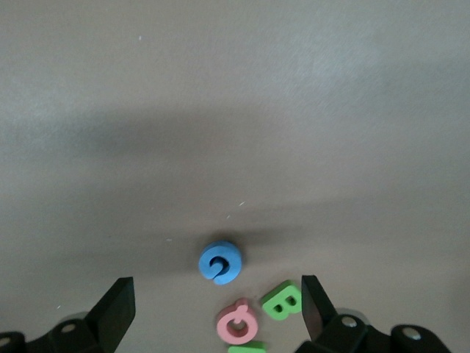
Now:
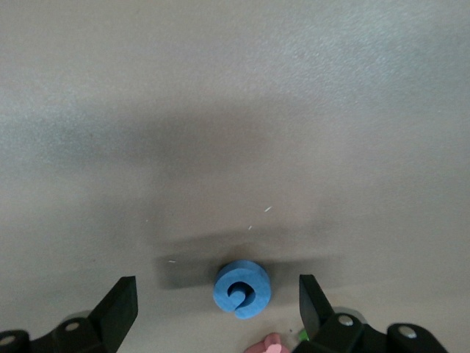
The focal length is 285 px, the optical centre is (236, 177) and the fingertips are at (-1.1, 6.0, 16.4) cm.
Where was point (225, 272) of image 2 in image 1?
[208, 248]
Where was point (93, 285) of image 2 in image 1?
[107, 255]
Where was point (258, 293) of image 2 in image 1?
[231, 265]
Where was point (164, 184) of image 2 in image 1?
[163, 178]
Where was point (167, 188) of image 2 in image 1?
[166, 182]
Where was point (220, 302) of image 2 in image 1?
[203, 271]
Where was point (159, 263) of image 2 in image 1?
[158, 241]
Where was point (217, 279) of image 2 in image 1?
[202, 253]
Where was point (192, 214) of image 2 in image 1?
[185, 203]
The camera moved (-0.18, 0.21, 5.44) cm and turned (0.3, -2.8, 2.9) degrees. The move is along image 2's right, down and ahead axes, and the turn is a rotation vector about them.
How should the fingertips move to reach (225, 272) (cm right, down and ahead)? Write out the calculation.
Same point in image 1: (208, 248)
Lens distortion: small
Without the rotation = (208, 248) rotated by (-0.3, 2.8, -2.9) degrees = (226, 250)
Disparity in y = 250 - 272 = -22 px
Pixels from centre = 250 - 177 = 73 px
Depth = (focal length · move down - pixels from centre · move ahead) / disparity = (285 · 0.21 - 73 · 5.44) / (-22) = (59.85 - 397.12) / (-22) = -337.27 / (-22) = 15.3 cm
Right of the camera = (x - centre x) · depth / focal length = (225 - 236) · 15.3 / 285 = -0.6 cm
Down from the camera = (y - centre y) · depth / focal length = (272 - 177) · 15.3 / 285 = 5.1 cm
Offset = (right, down, depth) - fingertips = (-0.6, 5.1, 15.3) - (-1.1, 6.0, 16.4) = (0.5, -0.9, -1.1) cm
Between the fingers? maybe
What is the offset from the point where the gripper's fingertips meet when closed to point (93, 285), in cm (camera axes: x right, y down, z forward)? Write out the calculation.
Same point in image 1: (107, 255)
Lens distortion: small
Without the rotation = (107, 255) rotated by (-0.3, 2.8, -2.9) degrees = (127, 261)
Disparity in x = 127 - 93 = 34 px
Pixels from centre = 127 - 236 = -109 px
Depth = (focal length · move right - pixels from centre · move ahead) / disparity = (285 · (-0.18) - (-109) · 5.44) / 34 = (-51.3 - (-592.96)) / 34 = 541.66 / 34 = 15.9 cm
Right of the camera = (x - centre x) · depth / focal length = (93 - 236) · 15.9 / 285 = -8.0 cm
Down from the camera = (y - centre y) · depth / focal length = (285 - 177) · 15.9 / 285 = 6.0 cm
Offset = (right, down, depth) - fingertips = (-8.0, 6.0, 15.9) - (-1.1, 6.0, 16.4) = (-6.9, 0.0, -0.5) cm
Between the fingers? no
